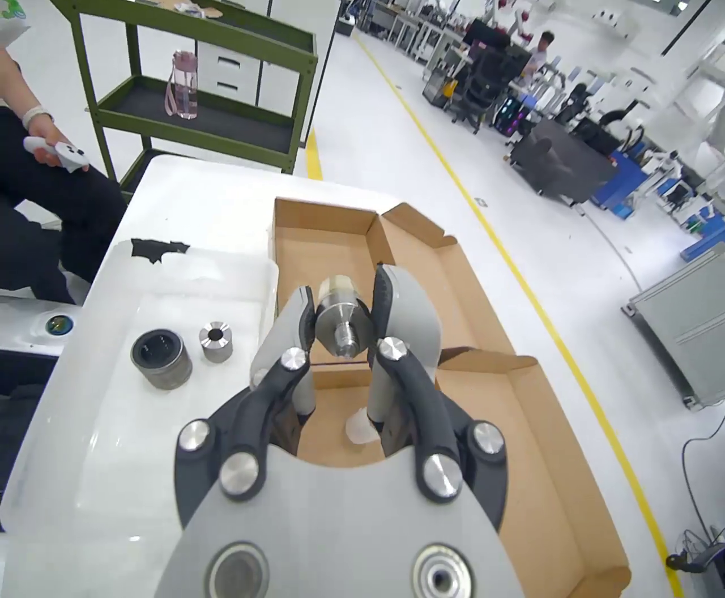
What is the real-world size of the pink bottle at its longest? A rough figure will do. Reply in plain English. 0.21 m.
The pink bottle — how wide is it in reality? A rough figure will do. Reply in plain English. My estimate is 0.10 m.
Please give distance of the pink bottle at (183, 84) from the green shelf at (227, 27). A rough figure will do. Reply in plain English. It comes to 0.38 m.
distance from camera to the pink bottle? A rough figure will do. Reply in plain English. I'd estimate 0.91 m.
